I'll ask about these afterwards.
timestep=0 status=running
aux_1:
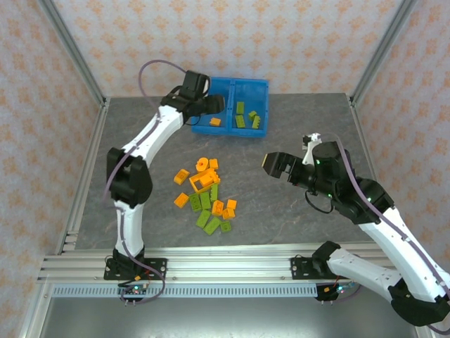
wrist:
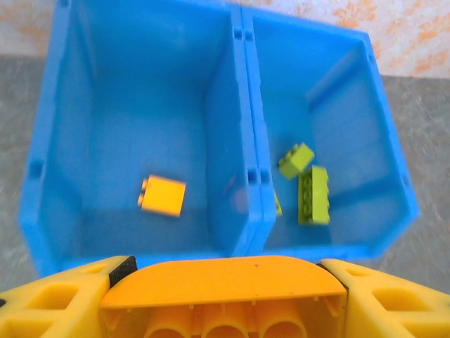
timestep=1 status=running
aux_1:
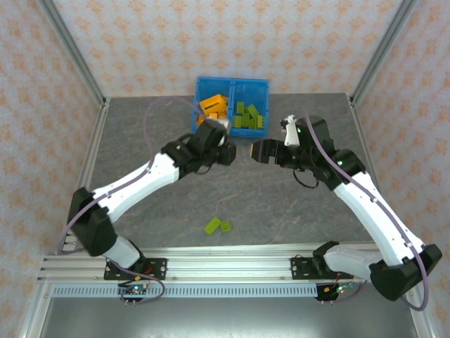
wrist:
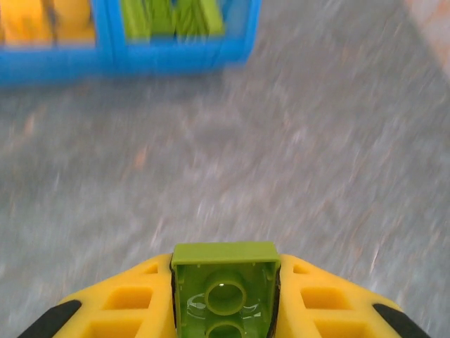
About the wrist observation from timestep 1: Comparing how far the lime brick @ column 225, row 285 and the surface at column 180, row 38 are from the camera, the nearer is the lime brick @ column 225, row 285.
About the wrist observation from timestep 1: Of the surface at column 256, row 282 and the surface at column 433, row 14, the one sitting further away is the surface at column 433, row 14.
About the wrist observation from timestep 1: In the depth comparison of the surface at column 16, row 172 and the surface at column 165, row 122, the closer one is the surface at column 16, row 172.
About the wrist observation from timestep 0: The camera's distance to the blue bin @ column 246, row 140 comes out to 21.6 cm.
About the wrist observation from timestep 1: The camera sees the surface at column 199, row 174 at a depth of 31.5 cm.
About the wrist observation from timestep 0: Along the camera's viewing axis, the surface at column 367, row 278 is 7.5 cm out.
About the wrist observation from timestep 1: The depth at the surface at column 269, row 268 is 8.1 cm.
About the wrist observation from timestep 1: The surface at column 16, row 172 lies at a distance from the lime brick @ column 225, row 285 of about 26.9 cm.
